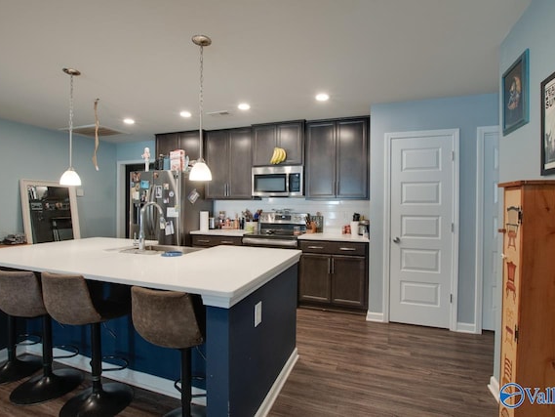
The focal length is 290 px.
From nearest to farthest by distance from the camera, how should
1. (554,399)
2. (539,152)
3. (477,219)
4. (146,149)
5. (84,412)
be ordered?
(554,399) → (539,152) → (84,412) → (477,219) → (146,149)

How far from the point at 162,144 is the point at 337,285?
11.5 feet

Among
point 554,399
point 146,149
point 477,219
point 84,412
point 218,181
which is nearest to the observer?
point 554,399

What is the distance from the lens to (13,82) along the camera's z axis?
9.25 feet

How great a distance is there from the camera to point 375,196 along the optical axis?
10.9 ft

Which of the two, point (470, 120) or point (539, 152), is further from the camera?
point (470, 120)

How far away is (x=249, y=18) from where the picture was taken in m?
1.81

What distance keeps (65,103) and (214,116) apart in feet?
5.37

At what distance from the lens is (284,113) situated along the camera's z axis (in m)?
3.69

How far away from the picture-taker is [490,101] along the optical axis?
9.66 feet

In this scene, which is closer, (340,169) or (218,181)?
(340,169)

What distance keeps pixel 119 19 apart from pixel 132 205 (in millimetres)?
3059

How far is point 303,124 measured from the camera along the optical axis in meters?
3.95

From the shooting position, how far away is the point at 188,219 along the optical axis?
429 centimetres

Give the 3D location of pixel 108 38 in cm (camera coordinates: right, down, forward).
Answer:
(-116, -117, 205)

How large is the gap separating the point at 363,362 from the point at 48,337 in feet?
7.90

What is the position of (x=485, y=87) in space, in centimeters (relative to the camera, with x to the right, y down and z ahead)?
(198, -115, 278)

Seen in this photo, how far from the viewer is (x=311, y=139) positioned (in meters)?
3.95

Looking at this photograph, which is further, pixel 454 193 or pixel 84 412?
pixel 454 193

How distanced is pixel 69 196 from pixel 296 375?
4.56m

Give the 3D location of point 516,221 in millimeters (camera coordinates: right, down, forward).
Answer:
(1160, 61, 1411)

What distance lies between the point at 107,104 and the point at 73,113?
2.21 ft

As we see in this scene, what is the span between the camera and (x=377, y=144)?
10.8ft
